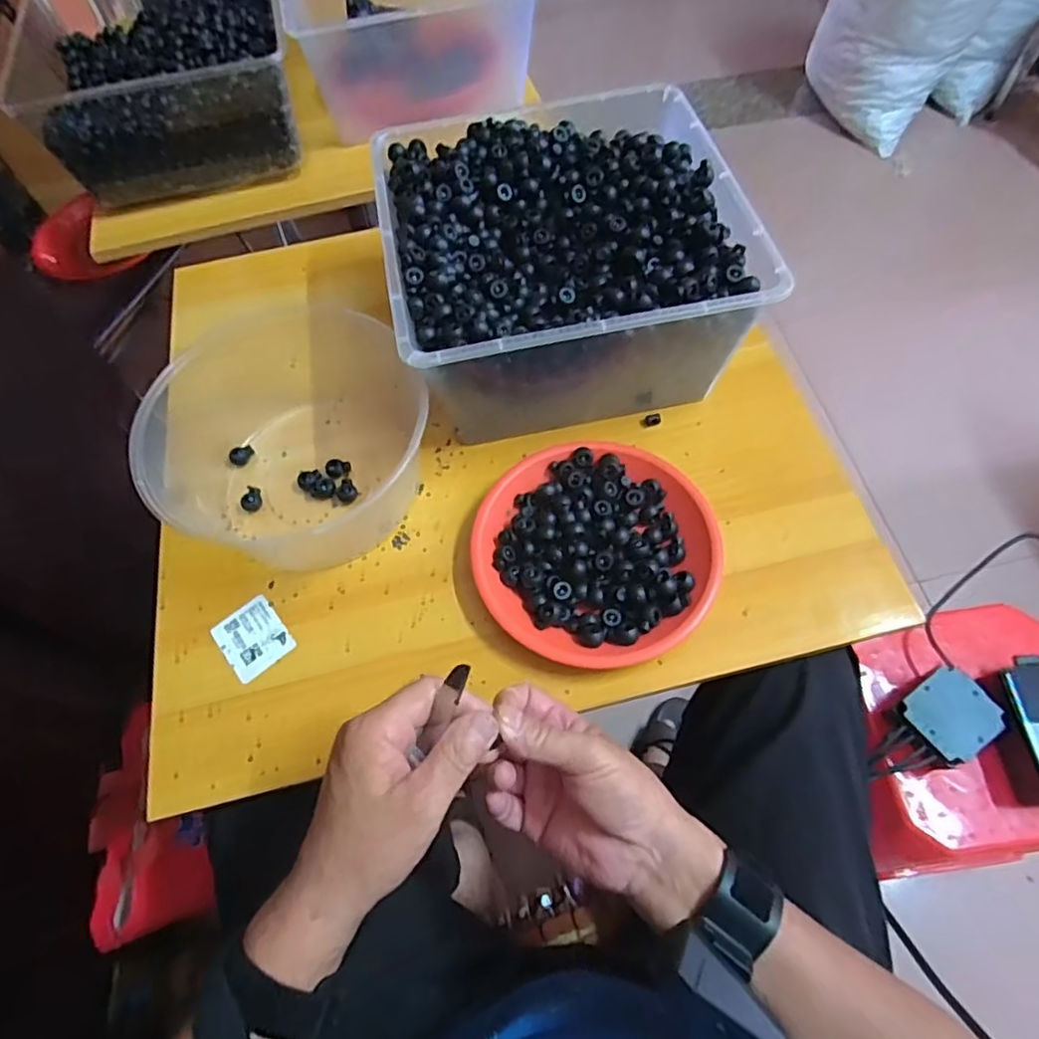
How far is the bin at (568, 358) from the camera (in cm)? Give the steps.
Endpoints: (394, 339), (790, 270)
Real size ≈ 37.7 cm
Size in pixels = √((790 - 394)² + (339 - 270)²) = 402 px
Focal length ≈ 620 px
Distance from the camera = focal length × real size / size in pixels = 620 × 37.7 / 402 = 58.1 cm
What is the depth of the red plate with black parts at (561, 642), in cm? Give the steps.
Endpoints: (468, 555), (724, 555)
Real size ≈ 21.2 cm
Size in pixels = 724 - 468 = 256 px
Distance from the camera = focal length × real size / size in pixels = 620 × 21.2 / 256 = 51.3 cm
